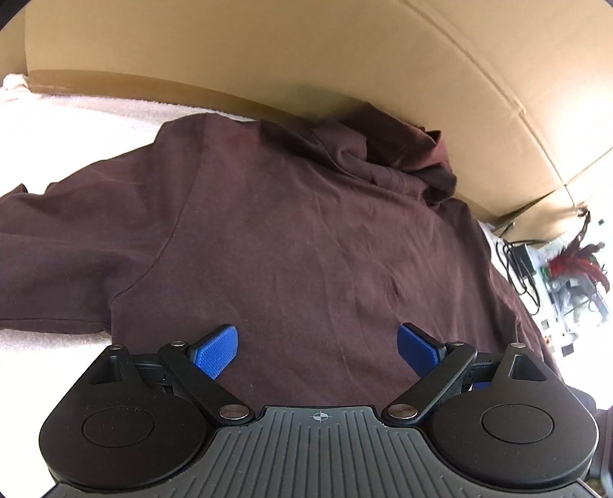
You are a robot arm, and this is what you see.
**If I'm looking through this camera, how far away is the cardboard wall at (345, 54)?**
The camera is 6.8 in from the cardboard wall at (345, 54).

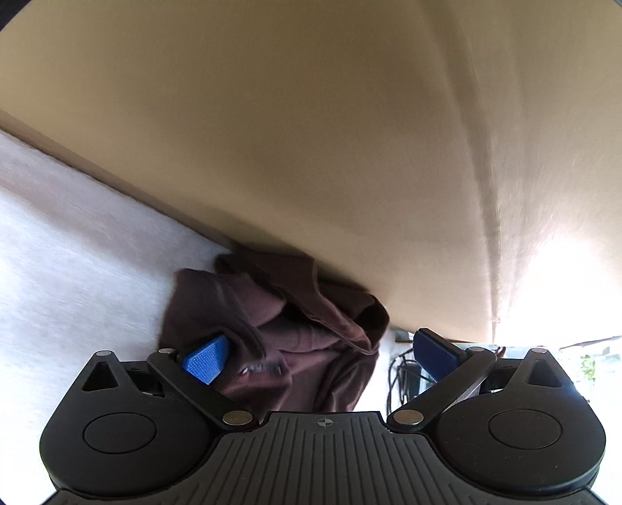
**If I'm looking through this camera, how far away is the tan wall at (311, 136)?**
The camera is 3.5 in from the tan wall at (311, 136).

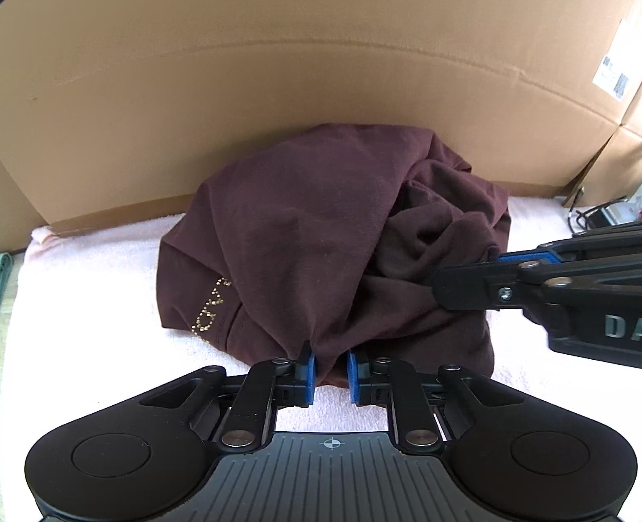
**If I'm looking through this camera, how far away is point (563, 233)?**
The camera is 12.5 in from point (563, 233).

